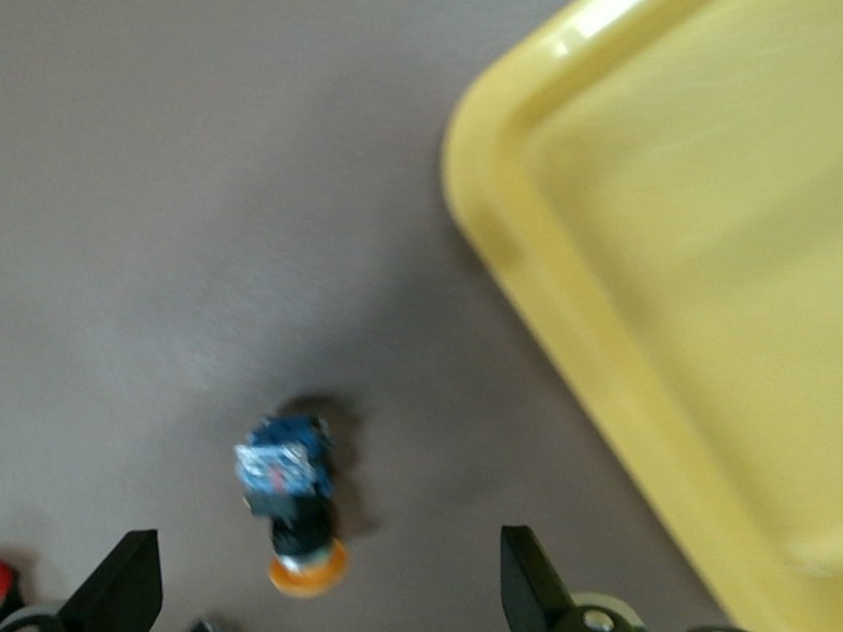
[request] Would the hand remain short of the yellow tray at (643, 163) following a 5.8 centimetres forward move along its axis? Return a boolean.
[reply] False
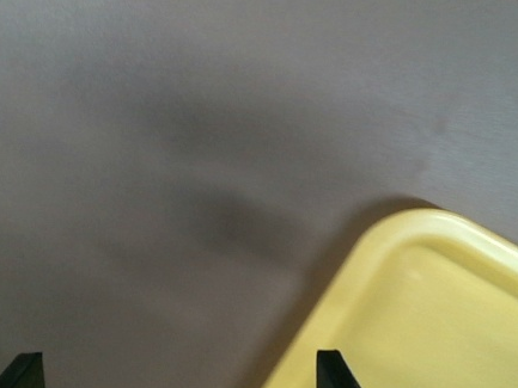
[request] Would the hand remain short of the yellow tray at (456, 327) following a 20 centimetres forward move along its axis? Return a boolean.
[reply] False
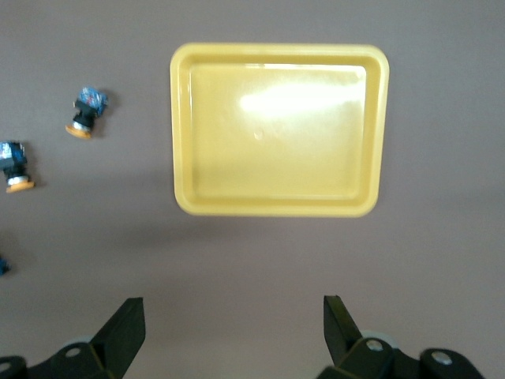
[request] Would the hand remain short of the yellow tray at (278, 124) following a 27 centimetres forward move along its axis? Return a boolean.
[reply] True
